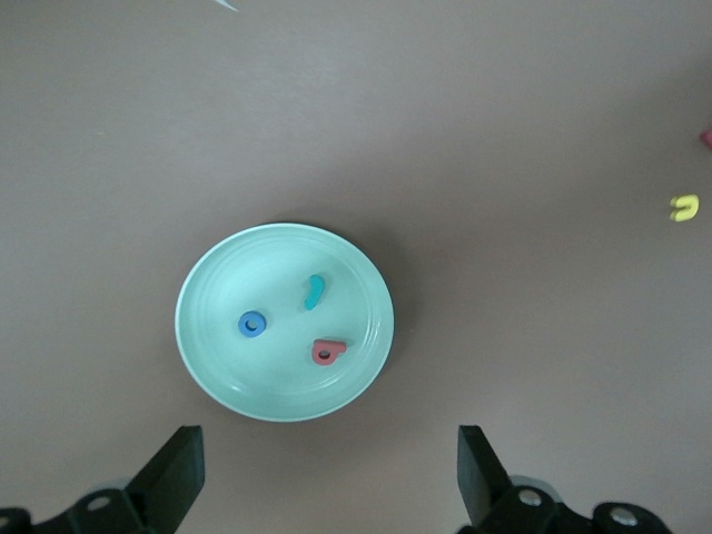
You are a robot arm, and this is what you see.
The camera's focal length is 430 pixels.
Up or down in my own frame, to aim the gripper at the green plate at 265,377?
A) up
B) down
B)
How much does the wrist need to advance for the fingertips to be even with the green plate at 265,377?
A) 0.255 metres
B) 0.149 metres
A)
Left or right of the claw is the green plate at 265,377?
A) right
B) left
B)
